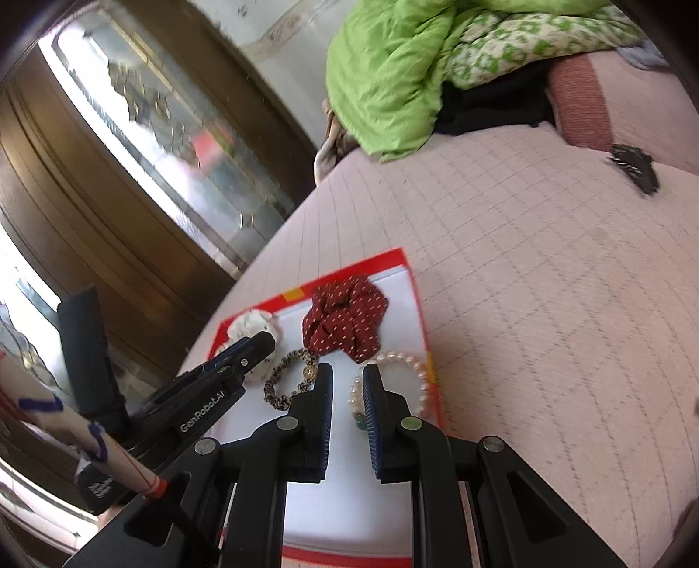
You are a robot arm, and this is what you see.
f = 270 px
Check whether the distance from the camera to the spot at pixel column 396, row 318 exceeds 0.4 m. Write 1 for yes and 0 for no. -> 0
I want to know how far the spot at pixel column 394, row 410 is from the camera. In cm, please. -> 8.8 cm
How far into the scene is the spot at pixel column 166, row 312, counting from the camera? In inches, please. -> 27.3 in
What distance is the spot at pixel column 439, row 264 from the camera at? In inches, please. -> 10.2 in
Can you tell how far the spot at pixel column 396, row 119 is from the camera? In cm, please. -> 40.5 cm
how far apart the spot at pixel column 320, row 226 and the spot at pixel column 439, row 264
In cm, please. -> 25.7 cm
